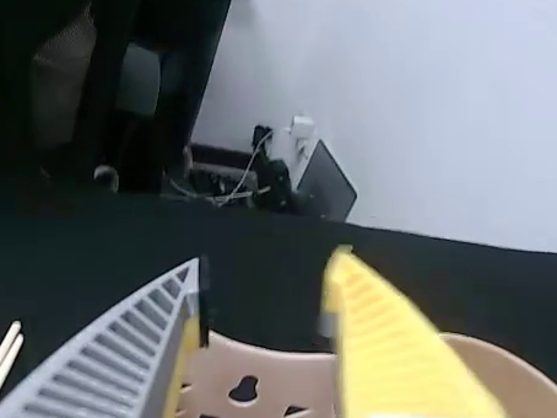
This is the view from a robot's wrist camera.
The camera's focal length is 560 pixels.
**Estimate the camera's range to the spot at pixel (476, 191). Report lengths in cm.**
Around 102.7 cm.

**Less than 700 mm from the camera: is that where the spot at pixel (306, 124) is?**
no

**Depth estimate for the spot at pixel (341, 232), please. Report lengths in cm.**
About 58.0 cm from the camera.

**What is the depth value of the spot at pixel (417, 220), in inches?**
Its depth is about 46.0 in.

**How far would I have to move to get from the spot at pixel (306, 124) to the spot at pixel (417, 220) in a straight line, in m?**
Straight line: 0.594 m.

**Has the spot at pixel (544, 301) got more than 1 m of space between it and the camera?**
no

